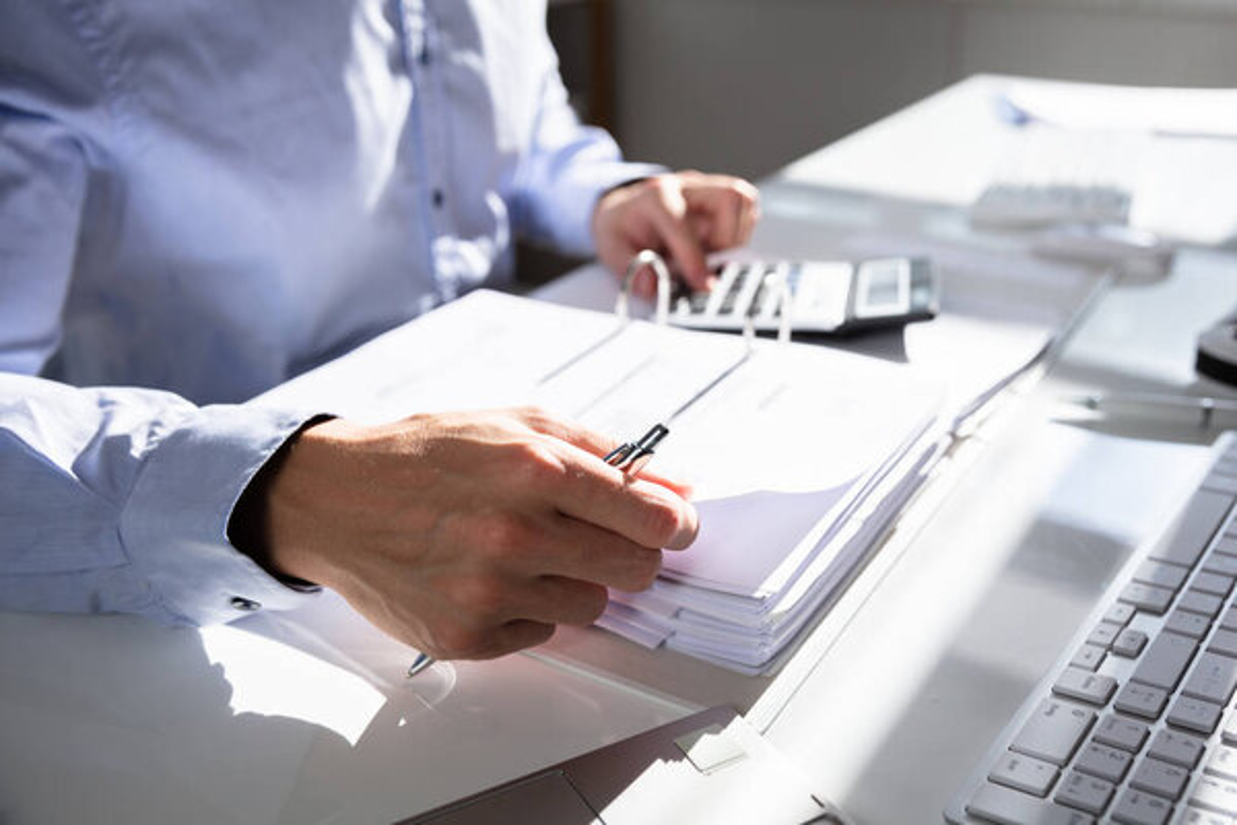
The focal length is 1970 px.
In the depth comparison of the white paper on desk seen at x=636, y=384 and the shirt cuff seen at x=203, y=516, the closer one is the shirt cuff.
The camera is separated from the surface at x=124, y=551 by 29 in.
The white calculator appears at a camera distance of 39 in.
